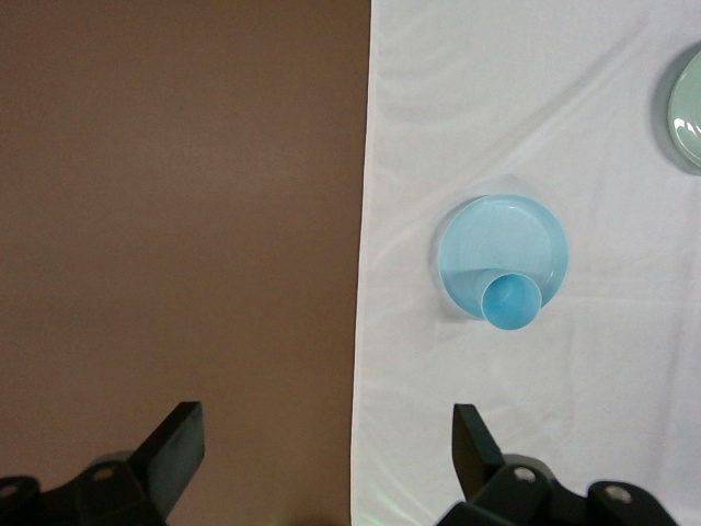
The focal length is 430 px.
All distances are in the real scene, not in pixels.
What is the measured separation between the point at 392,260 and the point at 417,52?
0.292 meters

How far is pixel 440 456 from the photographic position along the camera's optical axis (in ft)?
2.207

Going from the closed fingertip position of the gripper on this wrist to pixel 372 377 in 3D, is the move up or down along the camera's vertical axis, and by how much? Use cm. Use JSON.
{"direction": "down", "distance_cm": 10.7}

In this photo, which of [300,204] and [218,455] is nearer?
[300,204]

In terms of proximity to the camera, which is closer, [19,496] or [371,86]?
[19,496]

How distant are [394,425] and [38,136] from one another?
0.687 m

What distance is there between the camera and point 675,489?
2.197 feet

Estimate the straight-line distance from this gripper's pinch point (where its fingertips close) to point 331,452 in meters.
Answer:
0.563

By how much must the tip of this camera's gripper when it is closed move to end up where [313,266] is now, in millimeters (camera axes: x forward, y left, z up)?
(468, 49, 64)

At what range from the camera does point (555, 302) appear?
631 millimetres

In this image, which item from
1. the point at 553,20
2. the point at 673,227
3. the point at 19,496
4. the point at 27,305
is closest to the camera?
the point at 19,496

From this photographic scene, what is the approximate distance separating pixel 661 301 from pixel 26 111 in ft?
3.188

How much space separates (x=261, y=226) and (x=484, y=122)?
0.352 m

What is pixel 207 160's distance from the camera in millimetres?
614

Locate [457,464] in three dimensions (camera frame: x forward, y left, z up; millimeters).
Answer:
(144, -35, -67)

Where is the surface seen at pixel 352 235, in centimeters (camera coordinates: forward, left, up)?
(62.4, 0.3, 4.8)

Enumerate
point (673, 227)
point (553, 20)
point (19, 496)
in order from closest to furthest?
point (19, 496) → point (553, 20) → point (673, 227)

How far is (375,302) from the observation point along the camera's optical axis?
0.637 metres

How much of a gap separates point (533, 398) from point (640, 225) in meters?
0.300

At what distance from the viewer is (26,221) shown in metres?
0.634

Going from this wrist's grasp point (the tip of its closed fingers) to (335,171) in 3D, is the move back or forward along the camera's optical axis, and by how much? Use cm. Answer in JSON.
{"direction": "forward", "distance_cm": 44.6}

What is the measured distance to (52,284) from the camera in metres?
0.648

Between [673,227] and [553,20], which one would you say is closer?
[553,20]

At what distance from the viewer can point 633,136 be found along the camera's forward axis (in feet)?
1.944

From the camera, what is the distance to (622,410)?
65.3 centimetres

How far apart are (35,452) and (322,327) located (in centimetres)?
52.2

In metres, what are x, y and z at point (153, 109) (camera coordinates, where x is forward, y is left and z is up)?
(0.605, 0.287, 0.228)
